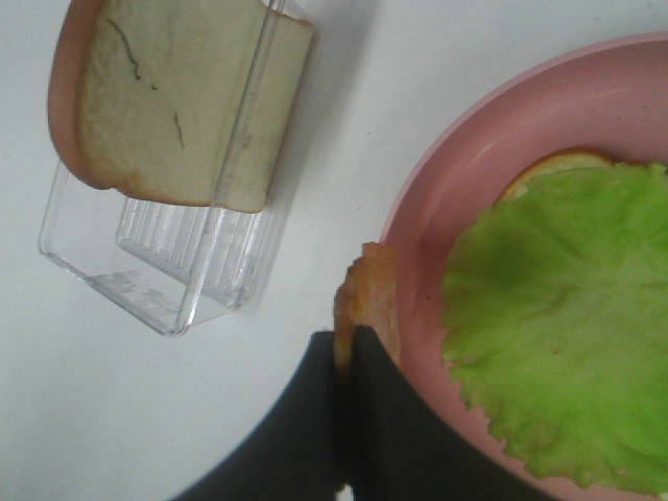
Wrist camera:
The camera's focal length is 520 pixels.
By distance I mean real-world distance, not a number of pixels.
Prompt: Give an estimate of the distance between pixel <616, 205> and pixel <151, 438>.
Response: Around 307 mm.

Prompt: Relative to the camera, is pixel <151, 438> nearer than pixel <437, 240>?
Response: Nope

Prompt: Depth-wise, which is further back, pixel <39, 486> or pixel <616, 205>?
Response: It would be pixel <39, 486>.

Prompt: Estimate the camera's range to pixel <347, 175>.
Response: Pixel <347, 175> sits about 280 mm away.

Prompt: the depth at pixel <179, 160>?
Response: It's about 230 mm away.

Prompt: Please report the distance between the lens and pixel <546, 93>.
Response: That's 209 mm.

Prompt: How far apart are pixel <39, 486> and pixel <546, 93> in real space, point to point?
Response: Around 445 mm.

